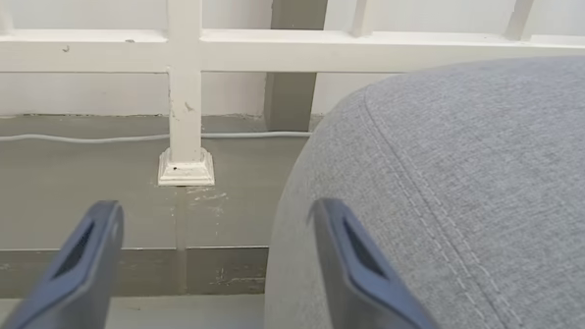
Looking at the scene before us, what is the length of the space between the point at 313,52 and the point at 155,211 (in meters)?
0.26

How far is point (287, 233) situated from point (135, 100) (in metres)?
0.56

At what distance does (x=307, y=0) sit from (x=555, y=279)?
2.076 feet

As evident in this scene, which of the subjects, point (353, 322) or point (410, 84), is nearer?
point (353, 322)

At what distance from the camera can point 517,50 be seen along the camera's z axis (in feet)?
2.02

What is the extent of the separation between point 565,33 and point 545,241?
88.3 cm

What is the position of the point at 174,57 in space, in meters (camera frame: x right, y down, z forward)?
(-0.133, -0.122, 0.532)

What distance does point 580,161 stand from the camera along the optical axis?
0.651ft

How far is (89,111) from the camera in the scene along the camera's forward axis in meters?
0.79

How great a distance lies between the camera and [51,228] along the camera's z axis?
503mm

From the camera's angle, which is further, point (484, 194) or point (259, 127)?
point (259, 127)

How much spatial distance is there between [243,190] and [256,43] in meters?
0.18

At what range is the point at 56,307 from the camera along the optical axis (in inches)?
2.88

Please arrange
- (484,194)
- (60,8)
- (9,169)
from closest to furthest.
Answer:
(484,194) < (9,169) < (60,8)

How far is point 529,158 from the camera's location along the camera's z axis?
0.671 feet

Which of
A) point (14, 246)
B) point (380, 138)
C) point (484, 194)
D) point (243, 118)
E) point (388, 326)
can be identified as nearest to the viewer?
point (388, 326)

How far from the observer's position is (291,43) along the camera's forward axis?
55.4cm

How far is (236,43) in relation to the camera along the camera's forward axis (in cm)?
54.1

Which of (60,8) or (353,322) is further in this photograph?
(60,8)

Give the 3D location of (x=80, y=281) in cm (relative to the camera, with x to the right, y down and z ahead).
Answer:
(-3.7, 2.1, 7.8)

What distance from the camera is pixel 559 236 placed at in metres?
0.17

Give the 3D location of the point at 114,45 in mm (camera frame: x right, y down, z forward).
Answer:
(-196, -132, 508)
